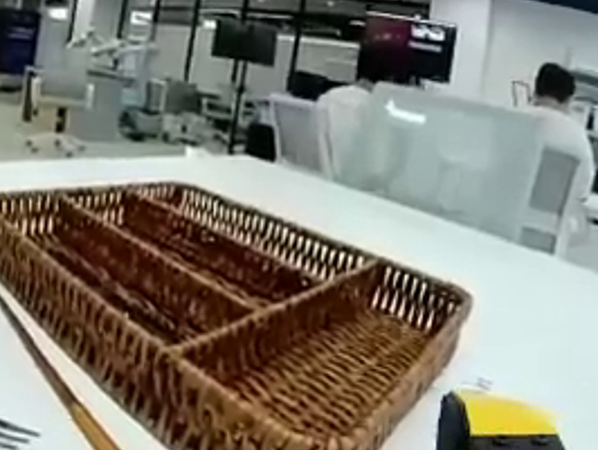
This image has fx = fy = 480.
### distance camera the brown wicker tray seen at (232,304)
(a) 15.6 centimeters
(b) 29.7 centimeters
(b) 29.7 centimeters

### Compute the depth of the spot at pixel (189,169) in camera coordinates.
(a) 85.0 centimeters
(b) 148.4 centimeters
(a) 85.0 centimeters

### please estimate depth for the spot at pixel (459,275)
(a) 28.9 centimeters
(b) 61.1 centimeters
(b) 61.1 centimeters

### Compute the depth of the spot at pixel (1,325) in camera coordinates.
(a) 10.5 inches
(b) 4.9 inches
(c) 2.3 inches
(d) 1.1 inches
(a) 10.5 inches

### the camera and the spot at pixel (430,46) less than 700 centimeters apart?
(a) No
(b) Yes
(b) Yes

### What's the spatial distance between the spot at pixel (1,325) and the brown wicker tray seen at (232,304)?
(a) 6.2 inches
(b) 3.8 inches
(a) 6.2 inches

